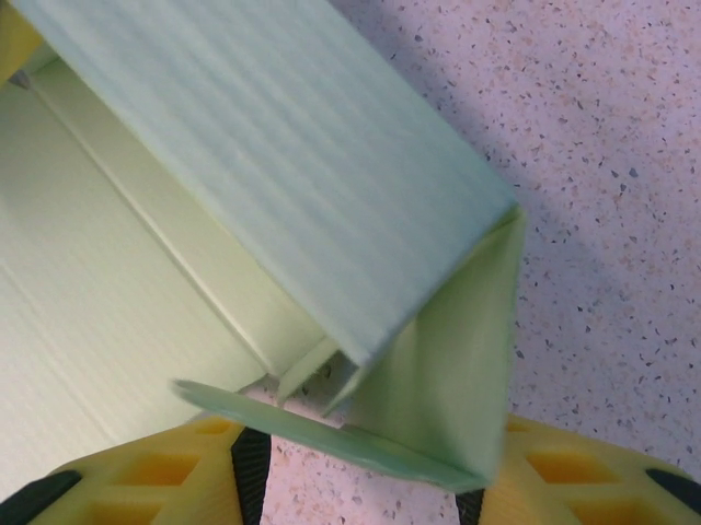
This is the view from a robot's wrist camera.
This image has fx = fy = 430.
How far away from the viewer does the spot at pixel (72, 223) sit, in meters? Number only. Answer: 0.153
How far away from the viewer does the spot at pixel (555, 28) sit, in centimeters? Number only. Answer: 19.2
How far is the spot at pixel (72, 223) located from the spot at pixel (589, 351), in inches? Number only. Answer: 8.0
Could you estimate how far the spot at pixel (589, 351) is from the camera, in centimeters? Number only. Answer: 17.0
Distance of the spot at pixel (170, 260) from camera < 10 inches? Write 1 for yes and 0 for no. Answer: 1
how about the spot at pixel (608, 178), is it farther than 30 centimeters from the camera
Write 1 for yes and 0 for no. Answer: 0
